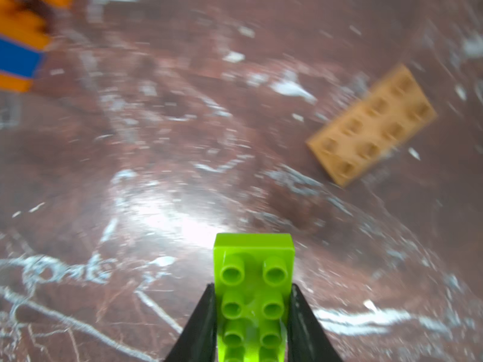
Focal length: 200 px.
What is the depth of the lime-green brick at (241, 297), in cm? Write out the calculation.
True size ≈ 3.0 cm
Endpoints: (216, 297), (289, 297)
Size in pixels = 289 - 216 = 73 px
Depth = focal length · true size / size in pixels = 200 · 3.0 / 73 = 8.2 cm
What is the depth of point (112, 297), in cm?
15.6
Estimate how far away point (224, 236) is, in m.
0.08
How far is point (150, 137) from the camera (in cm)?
13.6
